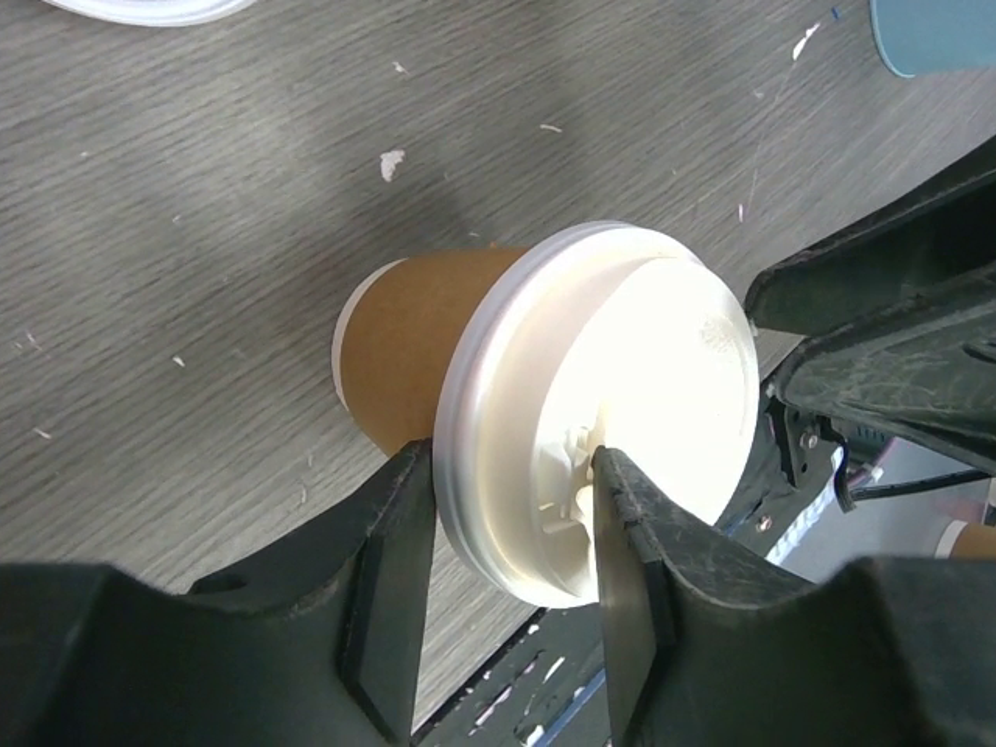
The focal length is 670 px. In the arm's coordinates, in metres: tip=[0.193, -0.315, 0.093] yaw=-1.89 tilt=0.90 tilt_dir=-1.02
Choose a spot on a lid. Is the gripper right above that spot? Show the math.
Lid: pixel (624, 374)
Going straight down, the gripper lands at: (352, 389)
Offset right in the image: about 0.012 m
Offset up in the image: about 0.022 m
Image right, in the arm's axes = (cos(yaw), sin(yaw)) = (cos(-1.89), sin(-1.89)) = (-0.314, -0.949)
Image up, in the arm's axes = (-sin(yaw), cos(yaw)) = (0.949, -0.314)
Move = offset right * image right + offset up * image up = 0.012 * (-0.314, -0.949) + 0.022 * (0.949, -0.314) = (0.017, -0.018) m
Goal = tip + move = (0.193, -0.315) + (0.017, -0.018) = (0.210, -0.333) m
Distance to move = sqrt(0.017^2 + (-0.018)^2) = 0.025 m
Lined up (within 0.02 m)? 0.025 >= 0.02, so no
